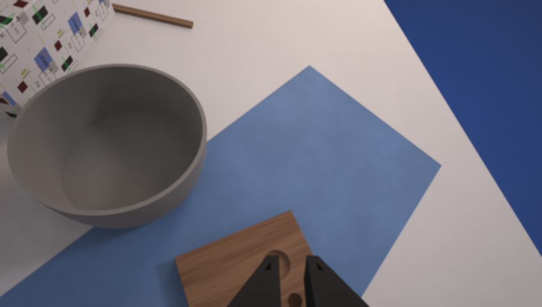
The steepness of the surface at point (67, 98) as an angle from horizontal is 87 degrees.
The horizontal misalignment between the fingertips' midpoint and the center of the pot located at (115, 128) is 0.170 metres.
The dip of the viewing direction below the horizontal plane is 59 degrees.
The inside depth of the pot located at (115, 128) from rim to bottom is 0.061 metres.
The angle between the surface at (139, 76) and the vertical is 1 degree.
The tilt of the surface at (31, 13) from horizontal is 90 degrees.
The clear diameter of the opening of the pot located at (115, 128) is 0.140 metres.
